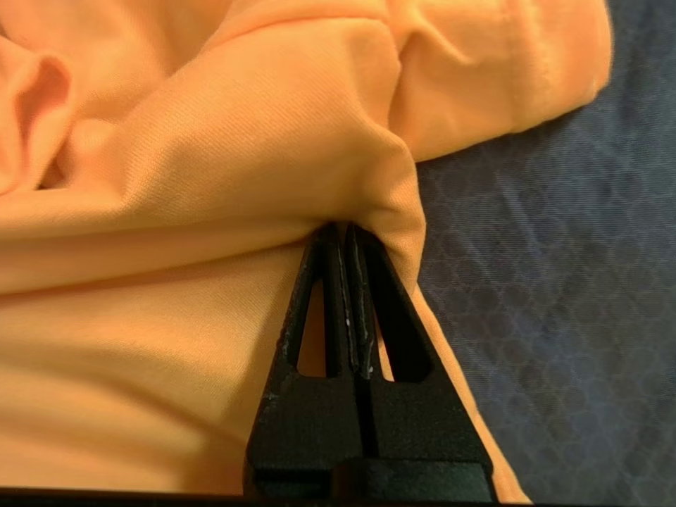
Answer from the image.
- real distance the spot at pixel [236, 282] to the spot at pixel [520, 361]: 0.08 metres
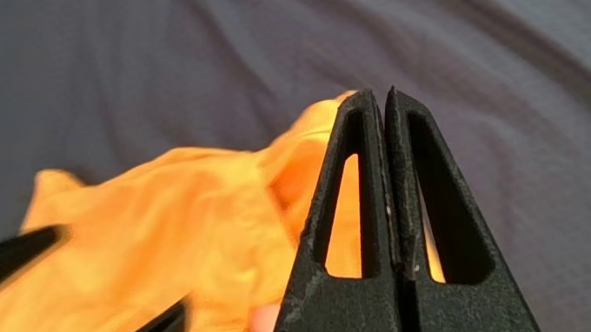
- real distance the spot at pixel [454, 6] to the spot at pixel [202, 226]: 0.22 metres
